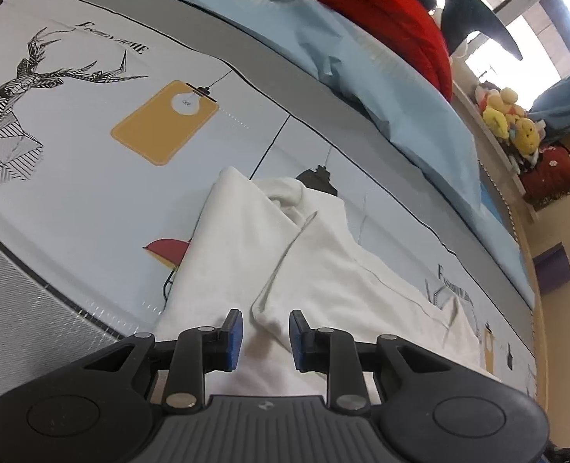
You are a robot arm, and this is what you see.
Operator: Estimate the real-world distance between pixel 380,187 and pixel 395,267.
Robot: 12.4 cm.
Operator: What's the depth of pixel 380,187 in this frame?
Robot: 39.2 cm.
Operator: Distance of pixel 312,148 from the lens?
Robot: 34.2 cm.
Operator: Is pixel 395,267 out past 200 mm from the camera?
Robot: Yes.
